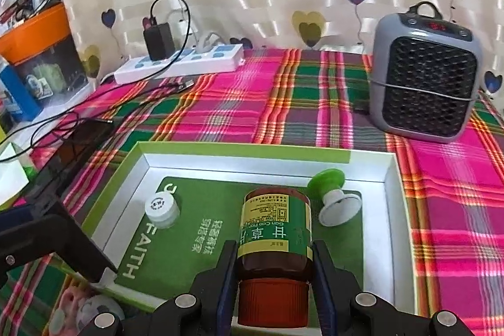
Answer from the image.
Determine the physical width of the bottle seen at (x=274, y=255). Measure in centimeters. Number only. 2.9
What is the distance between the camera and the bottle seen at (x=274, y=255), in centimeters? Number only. 9.7
